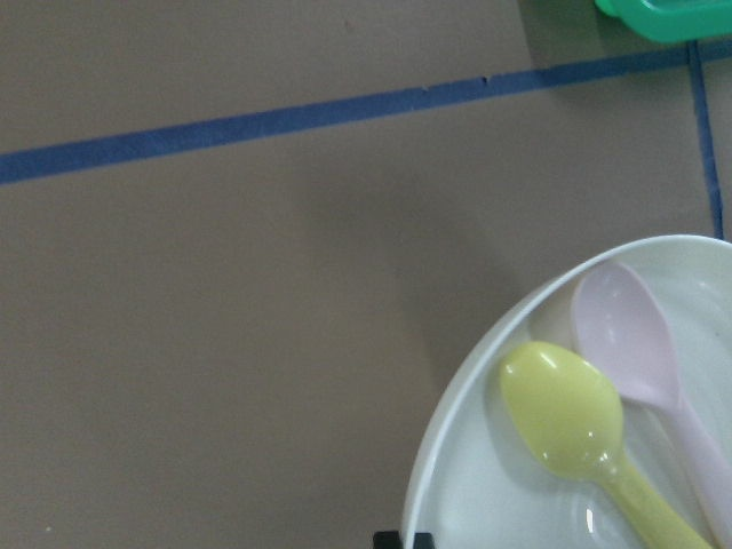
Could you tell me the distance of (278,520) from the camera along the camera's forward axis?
0.266 meters

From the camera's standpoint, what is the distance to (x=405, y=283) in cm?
28.3

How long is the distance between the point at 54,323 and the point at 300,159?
0.126 m

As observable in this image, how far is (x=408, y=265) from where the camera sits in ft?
0.927

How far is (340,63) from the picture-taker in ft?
0.873

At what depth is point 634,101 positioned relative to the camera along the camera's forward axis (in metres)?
0.324

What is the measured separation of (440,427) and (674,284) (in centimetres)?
10.7

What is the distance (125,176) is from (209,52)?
0.220ft

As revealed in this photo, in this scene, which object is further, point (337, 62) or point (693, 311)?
point (337, 62)

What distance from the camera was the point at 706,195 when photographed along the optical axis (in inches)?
13.71

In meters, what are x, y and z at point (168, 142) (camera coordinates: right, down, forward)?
(-0.108, -0.058, 0.244)

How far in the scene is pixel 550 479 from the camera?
0.610ft

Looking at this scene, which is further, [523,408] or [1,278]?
[1,278]

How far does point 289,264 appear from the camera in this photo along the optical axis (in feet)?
0.867

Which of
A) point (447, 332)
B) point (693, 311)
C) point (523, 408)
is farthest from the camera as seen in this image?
point (447, 332)

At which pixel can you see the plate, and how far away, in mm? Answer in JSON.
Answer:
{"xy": [492, 503], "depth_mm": 175}

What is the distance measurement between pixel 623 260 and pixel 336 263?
135 mm

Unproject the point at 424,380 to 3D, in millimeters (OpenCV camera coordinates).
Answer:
(5, 55, 288)
